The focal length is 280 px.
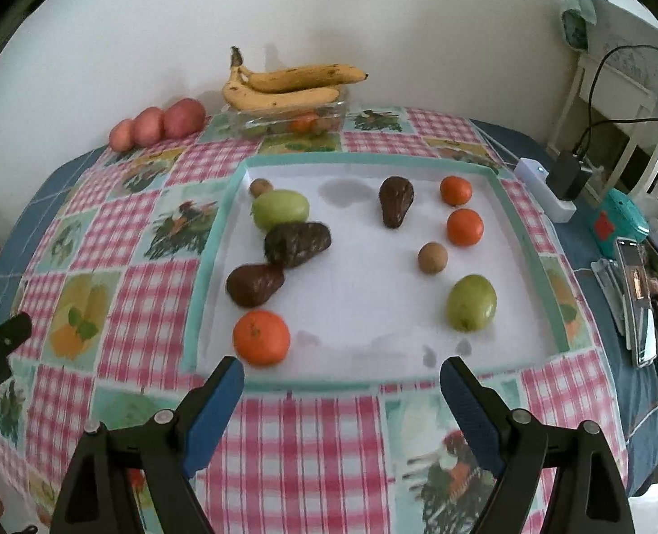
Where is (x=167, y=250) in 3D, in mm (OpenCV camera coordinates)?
(-165, -19, 249)

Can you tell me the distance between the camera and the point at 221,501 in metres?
0.120

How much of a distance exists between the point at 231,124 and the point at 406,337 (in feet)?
1.188

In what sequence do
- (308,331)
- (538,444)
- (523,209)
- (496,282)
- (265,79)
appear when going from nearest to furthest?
(538,444), (308,331), (496,282), (523,209), (265,79)

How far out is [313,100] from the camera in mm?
333

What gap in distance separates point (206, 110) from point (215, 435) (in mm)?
571

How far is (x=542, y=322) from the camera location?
187mm

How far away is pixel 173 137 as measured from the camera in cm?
40.2

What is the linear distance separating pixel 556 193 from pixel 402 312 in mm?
294

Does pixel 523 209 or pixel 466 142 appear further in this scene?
pixel 466 142

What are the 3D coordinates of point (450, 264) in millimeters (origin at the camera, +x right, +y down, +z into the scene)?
(107, -3, 228)

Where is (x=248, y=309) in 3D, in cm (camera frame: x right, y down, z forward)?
(-6.2, 3.2, 20.5)

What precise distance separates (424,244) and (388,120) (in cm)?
29.2

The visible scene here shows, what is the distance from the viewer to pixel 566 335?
157mm

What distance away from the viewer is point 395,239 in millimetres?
245

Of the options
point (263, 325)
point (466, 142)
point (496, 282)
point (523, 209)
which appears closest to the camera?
point (263, 325)

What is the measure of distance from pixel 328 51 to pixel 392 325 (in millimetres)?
467

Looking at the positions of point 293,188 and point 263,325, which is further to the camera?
point 293,188

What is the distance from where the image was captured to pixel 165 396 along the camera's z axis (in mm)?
165

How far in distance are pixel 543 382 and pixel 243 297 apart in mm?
251

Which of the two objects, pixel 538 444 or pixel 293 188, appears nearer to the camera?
pixel 538 444

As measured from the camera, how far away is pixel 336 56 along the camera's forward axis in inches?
15.29

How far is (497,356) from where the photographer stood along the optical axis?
17.9 centimetres
